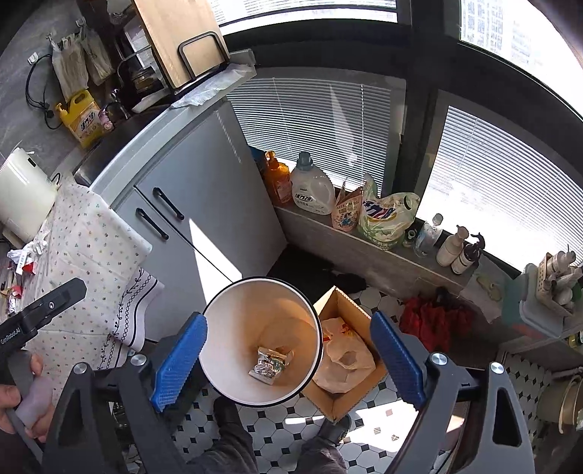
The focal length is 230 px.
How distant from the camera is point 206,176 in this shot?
22.31 inches

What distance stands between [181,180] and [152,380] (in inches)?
20.84

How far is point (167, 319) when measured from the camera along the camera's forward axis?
2.012 ft

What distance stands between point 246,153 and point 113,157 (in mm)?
384

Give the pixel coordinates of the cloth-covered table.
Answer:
[87,247]

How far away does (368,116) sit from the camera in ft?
1.72

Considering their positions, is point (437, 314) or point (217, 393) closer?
point (437, 314)

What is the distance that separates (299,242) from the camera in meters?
1.09

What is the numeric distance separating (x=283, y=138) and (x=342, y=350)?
2.712 ft

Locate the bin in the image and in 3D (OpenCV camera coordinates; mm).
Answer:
(227, 329), at (-142, 204, 470)

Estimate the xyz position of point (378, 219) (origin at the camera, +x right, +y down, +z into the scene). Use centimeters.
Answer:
(25.8, -5.4, 65.0)

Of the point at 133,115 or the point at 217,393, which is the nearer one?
the point at 133,115

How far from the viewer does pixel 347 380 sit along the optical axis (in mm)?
765

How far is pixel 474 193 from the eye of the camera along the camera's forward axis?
484mm

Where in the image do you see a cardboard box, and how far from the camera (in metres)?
(357, 312), 0.636 metres

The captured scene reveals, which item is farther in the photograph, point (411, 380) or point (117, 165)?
point (117, 165)

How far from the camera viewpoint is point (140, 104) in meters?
0.39

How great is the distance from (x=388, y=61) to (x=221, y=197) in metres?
0.57

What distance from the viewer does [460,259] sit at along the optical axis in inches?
22.83

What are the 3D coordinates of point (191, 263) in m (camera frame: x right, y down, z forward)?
(-0.295, 0.077, 0.635)
